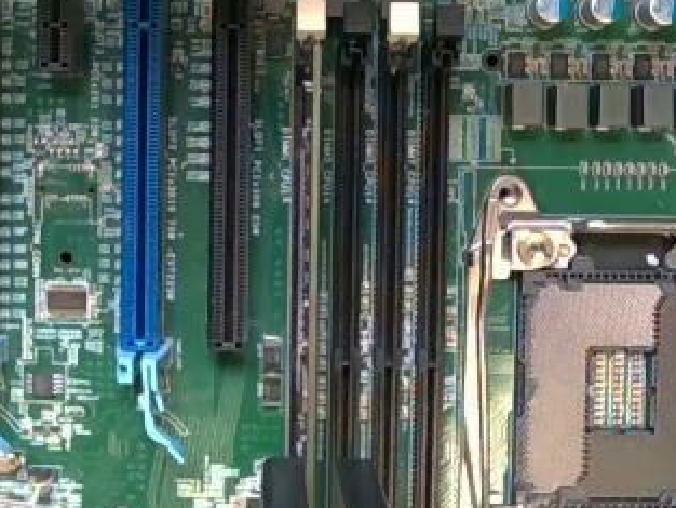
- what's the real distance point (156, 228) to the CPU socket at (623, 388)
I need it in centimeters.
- 12.0 cm.
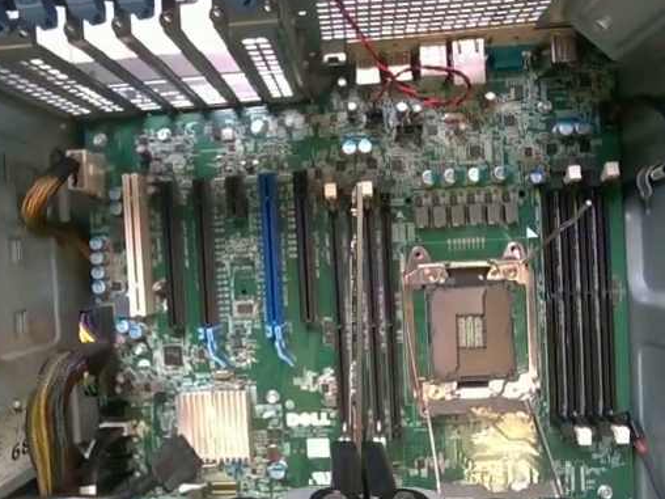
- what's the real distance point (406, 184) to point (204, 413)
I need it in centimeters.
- 18.4 cm.
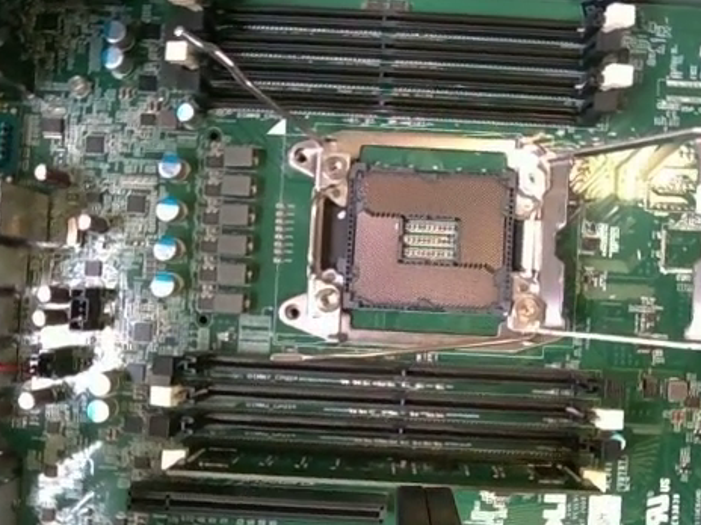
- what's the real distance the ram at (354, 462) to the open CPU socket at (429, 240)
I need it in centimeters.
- 8.2 cm.
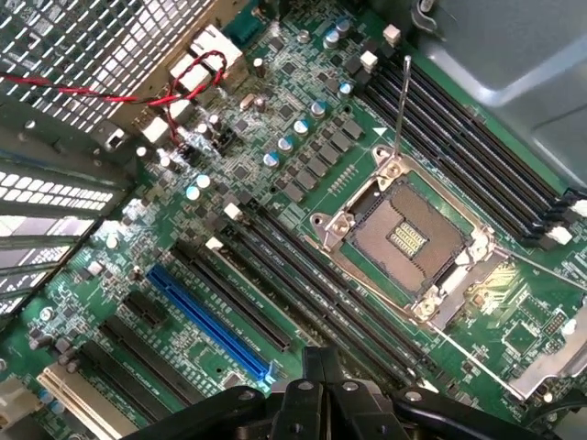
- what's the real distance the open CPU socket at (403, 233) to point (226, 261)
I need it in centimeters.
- 10.7 cm.
